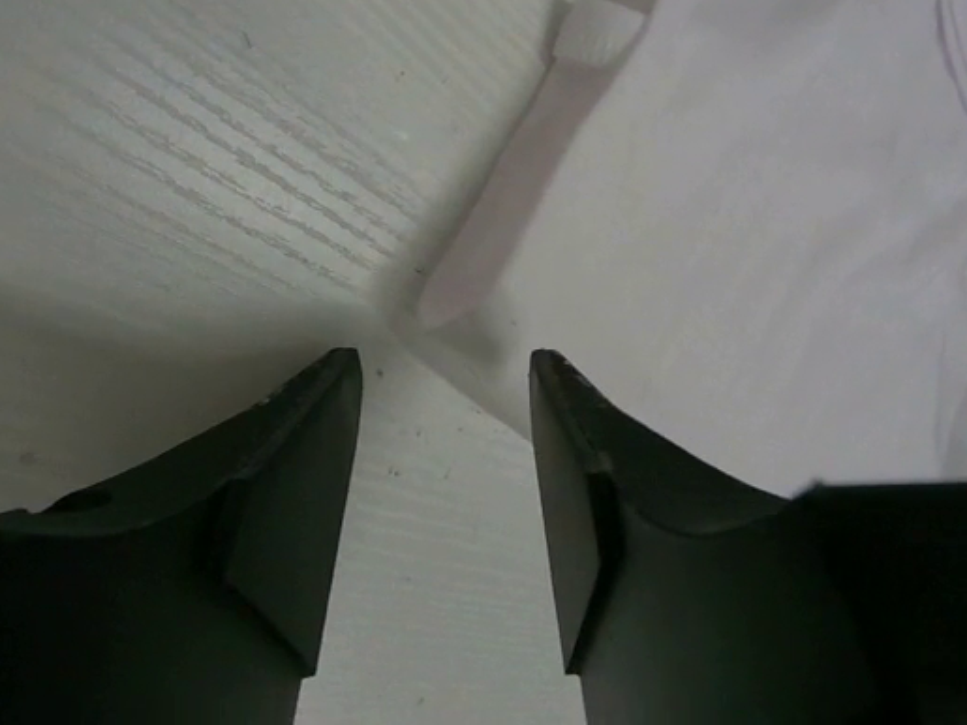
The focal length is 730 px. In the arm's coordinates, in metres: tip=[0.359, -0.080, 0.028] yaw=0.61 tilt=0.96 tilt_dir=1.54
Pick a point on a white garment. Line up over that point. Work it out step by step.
White garment: pixel (763, 245)
Where the gripper would land: (398, 352)
Gap right in the image: about 0.149 m
Gap up in the image: about 0.013 m
Image right, in the arm's axes = (cos(yaw), sin(yaw)) = (cos(0.61), sin(0.61)) = (0.820, 0.573)
Image up, in the arm's axes = (-sin(yaw), cos(yaw)) = (-0.573, 0.820)
Move = gap right * image right + gap up * image up = 0.149 * (0.820, 0.573) + 0.013 * (-0.573, 0.820) = (0.115, 0.096) m
Target = tip + move = (0.359, -0.080) + (0.115, 0.096) = (0.474, 0.016) m
Length of the move = sqrt(0.115^2 + 0.096^2) = 0.150 m
Lined up to begin with (within 0.02 m)? 0.150 >= 0.02, so no
